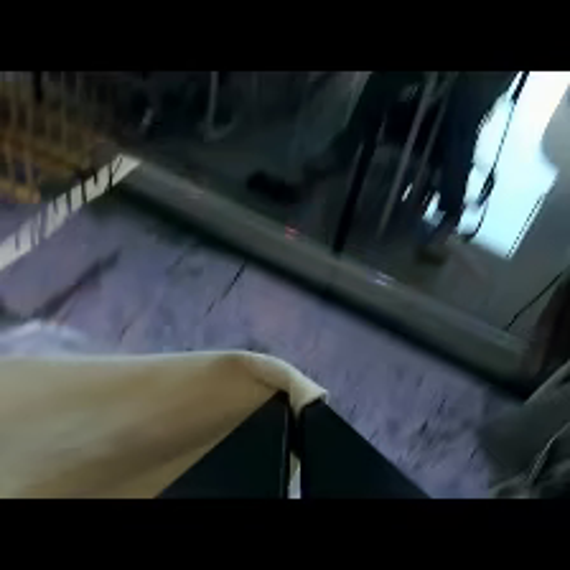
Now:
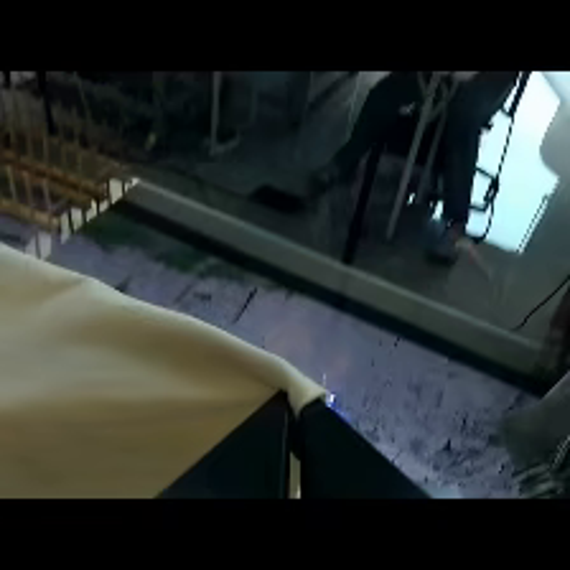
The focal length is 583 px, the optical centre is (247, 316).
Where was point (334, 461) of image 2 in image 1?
on the gripper
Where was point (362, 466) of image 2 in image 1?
on the gripper
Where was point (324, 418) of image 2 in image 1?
on the gripper
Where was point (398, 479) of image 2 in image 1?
on the gripper
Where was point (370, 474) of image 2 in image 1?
on the gripper
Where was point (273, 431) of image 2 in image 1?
on the gripper
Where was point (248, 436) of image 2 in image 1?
on the gripper
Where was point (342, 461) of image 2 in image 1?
on the gripper
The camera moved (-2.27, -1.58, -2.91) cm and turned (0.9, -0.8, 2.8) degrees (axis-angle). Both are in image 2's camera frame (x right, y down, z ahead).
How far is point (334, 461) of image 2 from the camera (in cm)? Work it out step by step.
Same point in image 1: it moves with the camera, so can't triangulate
Depth: about 11.8 cm
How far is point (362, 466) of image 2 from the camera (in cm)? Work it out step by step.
Same point in image 1: it moves with the camera, so can't triangulate
Depth: about 11.5 cm
